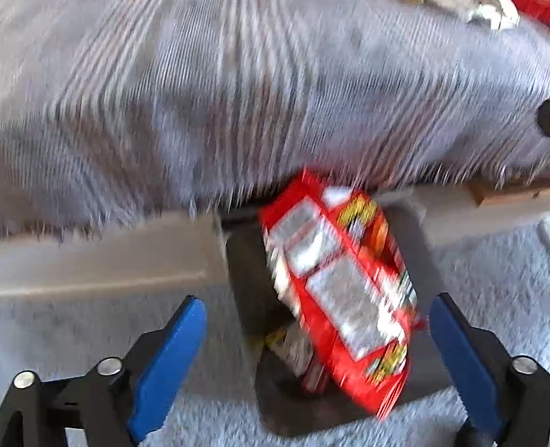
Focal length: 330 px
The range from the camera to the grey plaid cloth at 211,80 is 0.181 m.
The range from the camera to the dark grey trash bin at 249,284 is 0.279 m.
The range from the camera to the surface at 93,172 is 0.217 m.
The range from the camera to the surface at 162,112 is 0.188 m.
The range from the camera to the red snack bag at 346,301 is 0.259 m.
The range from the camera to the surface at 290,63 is 0.186 m.
